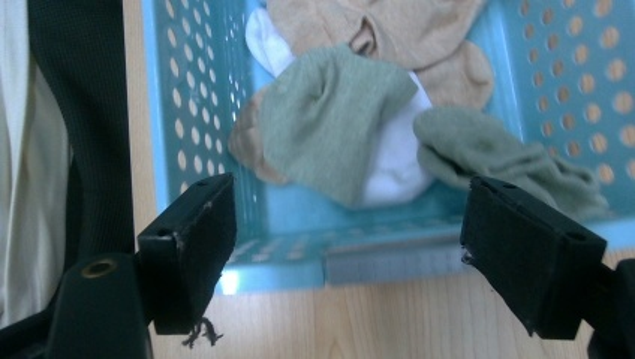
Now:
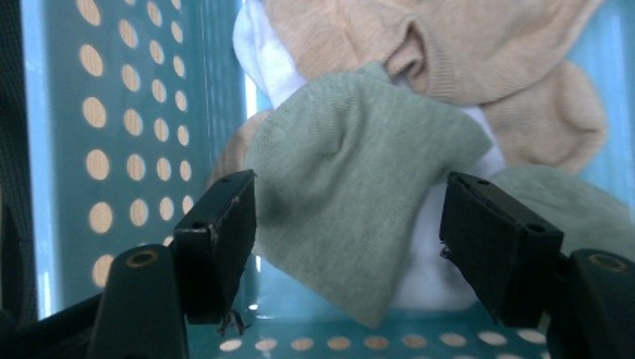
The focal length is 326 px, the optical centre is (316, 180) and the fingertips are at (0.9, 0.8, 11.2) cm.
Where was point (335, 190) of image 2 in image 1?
[320, 120]
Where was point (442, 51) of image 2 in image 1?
[386, 35]
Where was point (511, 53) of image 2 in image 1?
[433, 38]
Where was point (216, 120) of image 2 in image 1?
[234, 94]
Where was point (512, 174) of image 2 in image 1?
[437, 111]
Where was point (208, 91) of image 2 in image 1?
[228, 75]
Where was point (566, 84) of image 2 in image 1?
[470, 56]
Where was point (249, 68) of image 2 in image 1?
[257, 54]
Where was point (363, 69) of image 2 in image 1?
[335, 46]
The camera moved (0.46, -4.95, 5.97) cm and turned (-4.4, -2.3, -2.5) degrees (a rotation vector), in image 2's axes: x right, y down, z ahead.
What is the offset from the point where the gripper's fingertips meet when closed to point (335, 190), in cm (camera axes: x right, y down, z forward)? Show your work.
Same point in image 1: (320, 120)
Lens distortion: small
Without the rotation = (320, 120) rotated by (4.4, 2.3, 2.5) degrees = (337, 94)
Shift in y = 94 - 190 = -96 px
Pixels from centre = 94 - 180 = -86 px
Depth = (focal length · move down - pixels from centre · move ahead) / shift = (326 · (-4.95) - (-86) · 5.97) / (-96) = (-1613.7 - (-513.42)) / (-96) = -1100.28 / (-96) = 11.5 cm
Right of the camera = (x - centre x) · depth / focal length = (335 - 316) · 11.5 / 326 = 0.7 cm
Down from the camera = (y - centre y) · depth / focal length = (190 - 180) · 11.5 / 326 = 0.4 cm
From the fingertips = (right, down, depth) - fingertips = (0.7, 0.4, 11.5) - (0.9, 0.8, 11.2) = (-0.2, -0.4, 0.3) cm
Is that point where the fingertips would close? yes
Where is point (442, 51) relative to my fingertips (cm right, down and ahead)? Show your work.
Same point in image 1: (386, 35)
Lens distortion: small
Without the rotation = (386, 35) rotated by (4.4, 2.3, 2.5) degrees = (410, 6)
Shift in y = 6 - 51 = -45 px
Pixels from centre = 6 - 180 = -174 px
Depth = (focal length · move down - pixels from centre · move ahead) / shift = (326 · (-4.95) - (-174) · 5.97) / (-45) = (-1613.7 - (-1038.78)) / (-45) = -574.92 / (-45) = 12.8 cm
Right of the camera = (x - centre x) · depth / focal length = (442 - 316) · 12.8 / 326 = 4.9 cm
Down from the camera = (y - centre y) · depth / focal length = (51 - 180) · 12.8 / 326 = -5.1 cm
From the fingertips = (right, down, depth) - fingertips = (4.9, -5.1, 12.8) - (0.9, 0.8, 11.2) = (4.0, -5.9, 1.6) cm
Is that point where the fingertips would close? no
